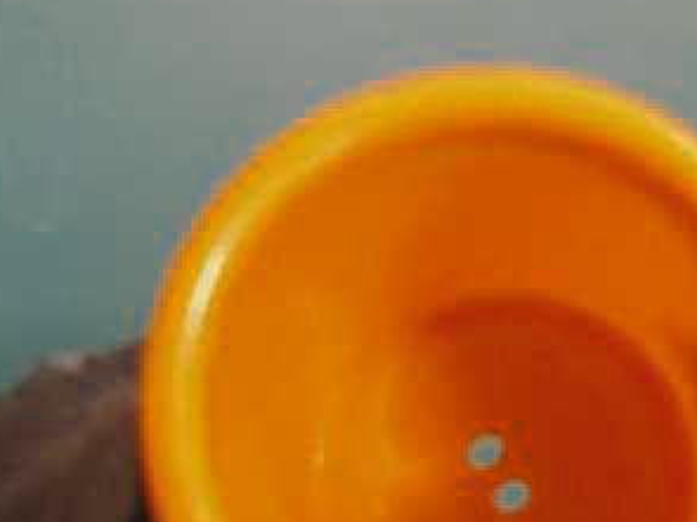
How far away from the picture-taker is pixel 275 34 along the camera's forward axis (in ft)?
0.865

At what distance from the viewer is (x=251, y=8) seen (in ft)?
0.873

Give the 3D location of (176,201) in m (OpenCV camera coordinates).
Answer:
(-0.029, -0.010, 0.253)

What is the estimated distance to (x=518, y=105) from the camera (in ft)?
0.408

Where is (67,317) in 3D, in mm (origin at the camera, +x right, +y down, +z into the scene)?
(-45, 9, 247)

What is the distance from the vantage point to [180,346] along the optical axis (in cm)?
12.1

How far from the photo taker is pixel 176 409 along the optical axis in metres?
0.119

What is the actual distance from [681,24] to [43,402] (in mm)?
167

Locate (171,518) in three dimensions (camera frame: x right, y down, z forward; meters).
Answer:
(-0.014, 0.020, 0.117)

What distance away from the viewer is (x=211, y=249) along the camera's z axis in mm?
123

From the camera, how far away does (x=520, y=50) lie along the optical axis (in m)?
0.255

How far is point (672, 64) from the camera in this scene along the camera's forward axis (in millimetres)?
248

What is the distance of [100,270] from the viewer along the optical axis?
25.0 centimetres
